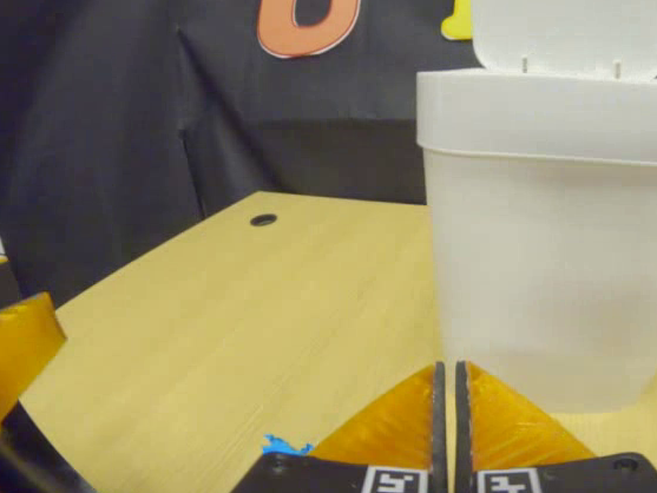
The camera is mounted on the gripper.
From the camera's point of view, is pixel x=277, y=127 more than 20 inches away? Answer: Yep.
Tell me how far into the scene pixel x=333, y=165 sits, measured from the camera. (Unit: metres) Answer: About 0.772 metres.
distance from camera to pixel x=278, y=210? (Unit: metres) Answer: About 0.823 metres.
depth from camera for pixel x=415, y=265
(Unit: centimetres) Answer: About 54.0 centimetres.
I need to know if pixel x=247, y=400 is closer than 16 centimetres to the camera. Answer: Nope.
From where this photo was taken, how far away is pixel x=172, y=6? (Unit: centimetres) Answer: About 77.1 centimetres.
